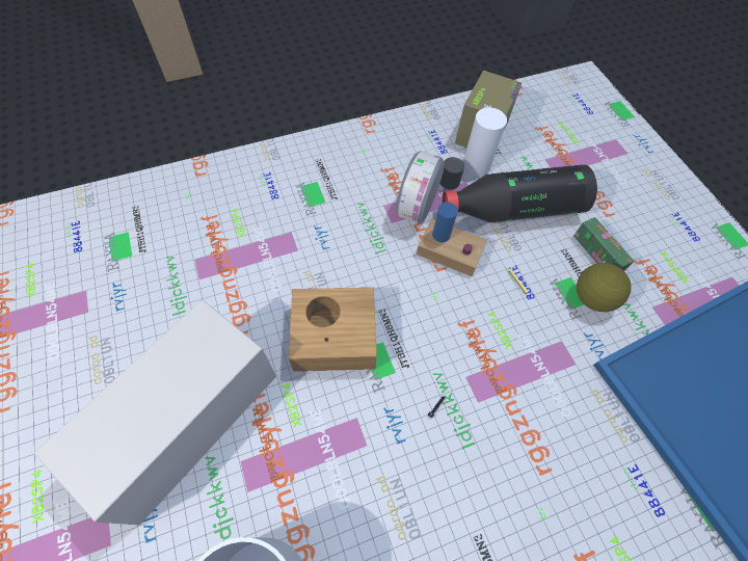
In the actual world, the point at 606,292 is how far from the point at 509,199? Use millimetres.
153
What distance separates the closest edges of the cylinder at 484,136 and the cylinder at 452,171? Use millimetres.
17
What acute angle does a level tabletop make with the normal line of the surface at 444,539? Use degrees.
90
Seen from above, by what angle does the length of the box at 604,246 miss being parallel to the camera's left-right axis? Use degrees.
63
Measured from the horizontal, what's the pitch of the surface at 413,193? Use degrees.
53
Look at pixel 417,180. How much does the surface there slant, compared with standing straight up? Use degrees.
59
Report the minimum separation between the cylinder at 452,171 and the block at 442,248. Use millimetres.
70
